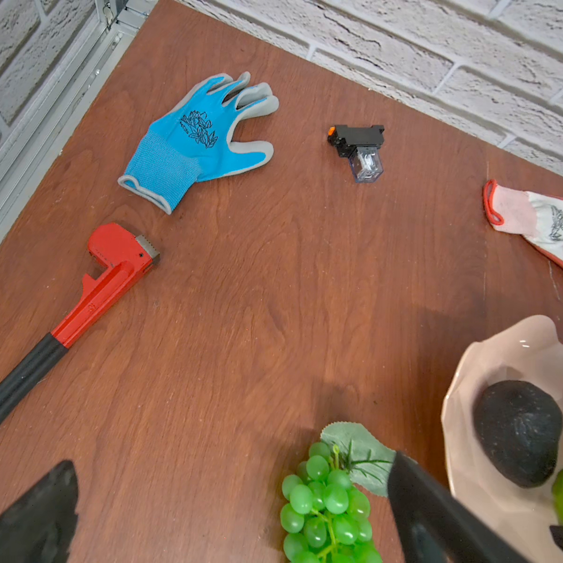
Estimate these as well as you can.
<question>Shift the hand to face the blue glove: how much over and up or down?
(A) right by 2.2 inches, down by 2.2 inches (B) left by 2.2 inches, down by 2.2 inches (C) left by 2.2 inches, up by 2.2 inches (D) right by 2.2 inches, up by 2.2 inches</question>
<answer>C</answer>
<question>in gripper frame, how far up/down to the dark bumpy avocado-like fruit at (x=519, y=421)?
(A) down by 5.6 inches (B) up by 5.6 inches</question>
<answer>A</answer>
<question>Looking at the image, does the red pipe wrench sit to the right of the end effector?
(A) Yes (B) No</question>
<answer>B</answer>
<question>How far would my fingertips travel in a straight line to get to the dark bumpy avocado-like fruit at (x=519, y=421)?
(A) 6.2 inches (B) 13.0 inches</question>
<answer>B</answer>
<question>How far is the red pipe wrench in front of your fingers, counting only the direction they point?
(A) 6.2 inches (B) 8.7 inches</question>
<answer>B</answer>
